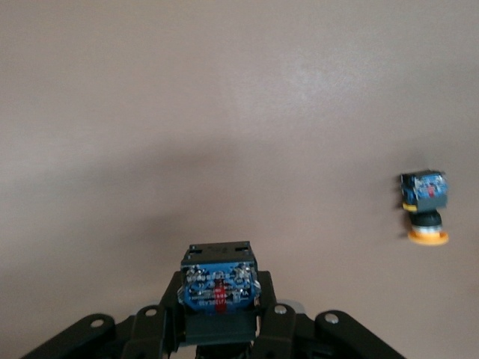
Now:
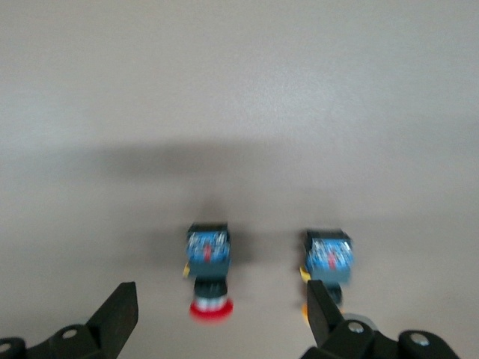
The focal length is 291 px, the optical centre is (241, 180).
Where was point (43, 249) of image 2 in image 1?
[195, 232]
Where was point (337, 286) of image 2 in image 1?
[435, 211]
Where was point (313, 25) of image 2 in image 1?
[384, 14]
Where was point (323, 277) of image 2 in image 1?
[426, 205]
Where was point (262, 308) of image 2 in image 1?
[374, 244]
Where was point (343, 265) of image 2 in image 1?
[440, 192]
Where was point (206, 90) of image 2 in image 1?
[309, 81]
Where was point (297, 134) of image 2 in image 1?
[384, 101]
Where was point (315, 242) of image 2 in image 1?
[416, 179]
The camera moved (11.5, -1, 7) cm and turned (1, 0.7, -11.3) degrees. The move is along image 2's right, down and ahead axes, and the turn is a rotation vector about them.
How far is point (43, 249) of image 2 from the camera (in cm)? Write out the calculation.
Same point in image 1: (195, 232)
Lens distortion: small
Without the rotation = (195, 232) rotated by (-1, -0.7, 11.3) degrees = (181, 227)
Shift in x = 181 - 43 = 138 px
Pixels from centre = 181 - 241 = -60 px
Depth = (focal length * move right - pixels from centre * move ahead) / shift = (291 * 11.5 - (-60) * 7) / 138 = (3346.5 - (-420)) / 138 = 3766.5 / 138 = 27.3 cm
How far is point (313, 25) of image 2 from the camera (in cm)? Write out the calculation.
Same point in image 1: (384, 14)
Lens distortion: small
Without the rotation = (384, 14) rotated by (-1, -0.7, 11.3) degrees = (407, 52)
Shift in x = 407 - 313 = 94 px
Pixels from centre = 407 - 241 = 166 px
Depth = (focal length * move right - pixels from centre * move ahead) / shift = (291 * 11.5 - 166 * 7) / 94 = (3346.5 - 1162) / 94 = 2184.5 / 94 = 23.2 cm
